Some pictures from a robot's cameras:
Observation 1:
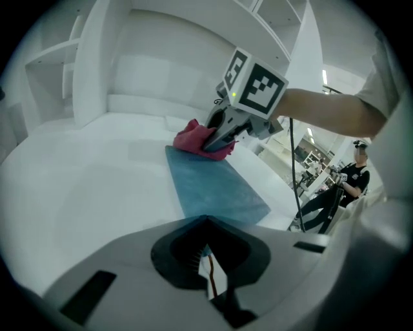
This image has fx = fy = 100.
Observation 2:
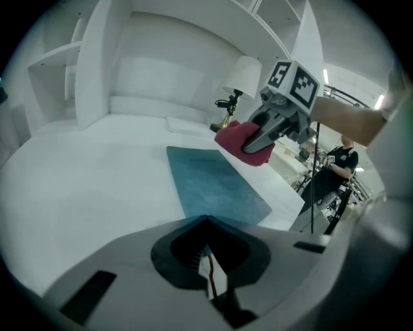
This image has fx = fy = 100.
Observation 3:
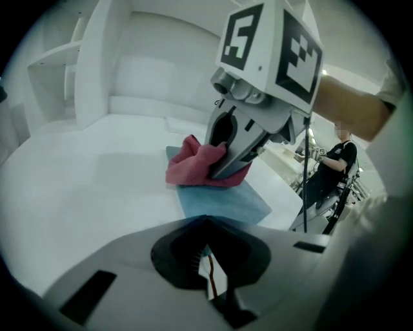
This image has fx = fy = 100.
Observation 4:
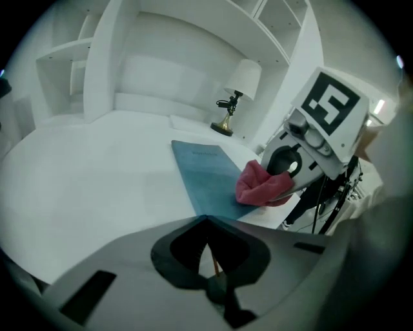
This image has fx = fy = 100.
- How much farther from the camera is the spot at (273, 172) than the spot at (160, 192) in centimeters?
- 3.2 centimetres more distance.
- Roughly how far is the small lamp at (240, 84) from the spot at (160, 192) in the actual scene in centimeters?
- Straight line: 50.9 centimetres.
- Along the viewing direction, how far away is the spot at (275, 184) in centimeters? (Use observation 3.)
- Close to 28.6 centimetres.
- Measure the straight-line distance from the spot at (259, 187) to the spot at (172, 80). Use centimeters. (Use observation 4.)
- Around 58.8 centimetres.
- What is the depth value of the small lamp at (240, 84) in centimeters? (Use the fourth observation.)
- Close to 34.5 centimetres.
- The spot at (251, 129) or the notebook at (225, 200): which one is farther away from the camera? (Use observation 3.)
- The farther one is the notebook at (225, 200).
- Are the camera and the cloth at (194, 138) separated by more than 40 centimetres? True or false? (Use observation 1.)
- False.
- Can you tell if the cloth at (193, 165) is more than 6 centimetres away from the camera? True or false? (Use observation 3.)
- True.
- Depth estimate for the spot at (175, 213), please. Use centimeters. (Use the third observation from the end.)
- Looks like 11.4 centimetres.
